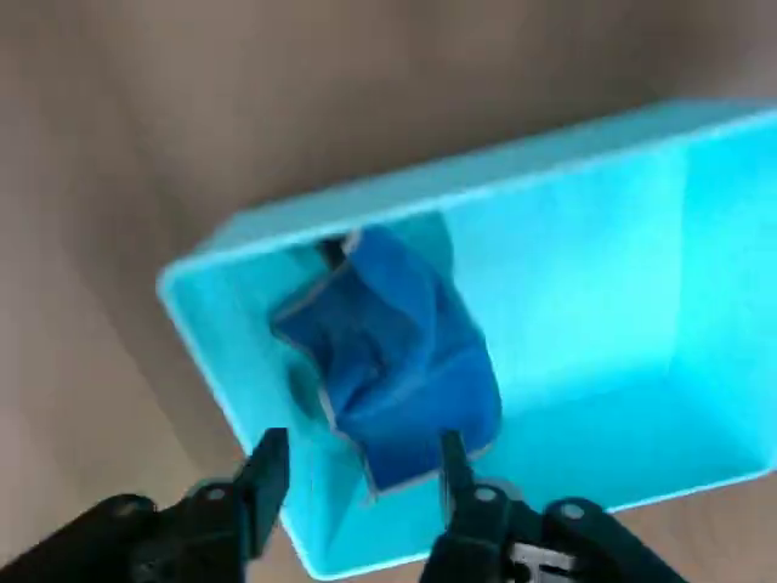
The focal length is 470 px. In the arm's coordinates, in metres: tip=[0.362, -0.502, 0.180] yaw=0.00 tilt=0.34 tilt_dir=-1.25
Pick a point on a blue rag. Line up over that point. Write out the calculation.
Blue rag: at (395, 345)
Going straight down, the gripper lands at: (353, 276)
Offset right in the picture ≈ 0.024 m
Offset up in the picture ≈ -0.043 m
Picture right, in the arm's axes = (cos(yaw), sin(yaw)) = (cos(0.00), sin(0.00)) = (1.000, 0.000)
Picture up, in the arm's axes = (-sin(yaw), cos(yaw)) = (0.000, 1.000)
Move = offset right · picture right + offset up · picture up = 0.024 · (1.000, 0.000) + (-0.043) · (0.000, 1.000) = (0.024, -0.043) m
New position = tip + move = (0.362, -0.502) + (0.024, -0.043) = (0.386, -0.545) m
Length of the move = √(0.024² + (-0.043)²) = 0.049 m
Lined up before the move (within 0.02 m)? 0.049 ≥ 0.02, so no
